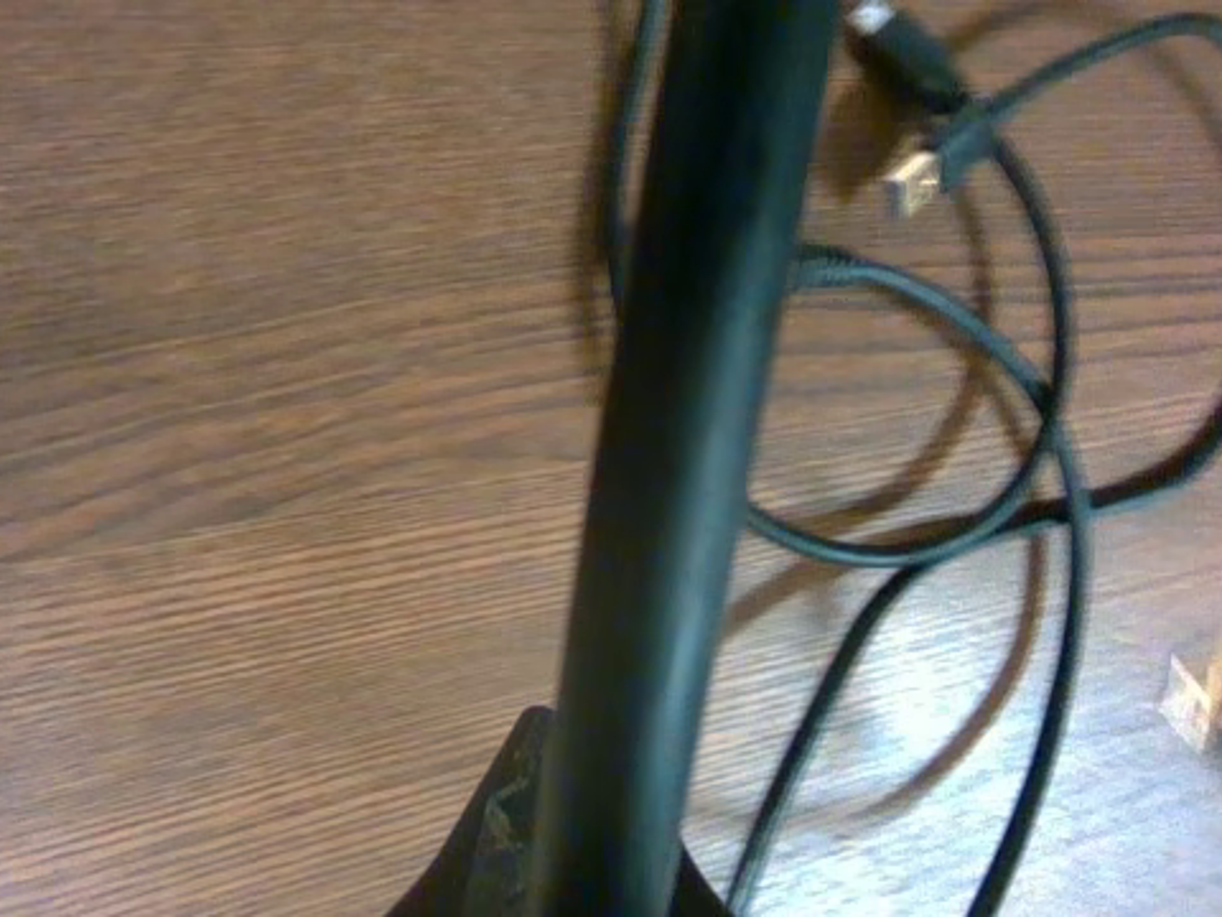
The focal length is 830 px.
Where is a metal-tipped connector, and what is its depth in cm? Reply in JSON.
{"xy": [915, 177], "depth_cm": 22.1}
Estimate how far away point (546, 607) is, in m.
0.189
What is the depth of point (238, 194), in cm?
17.1
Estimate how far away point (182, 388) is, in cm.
16.7
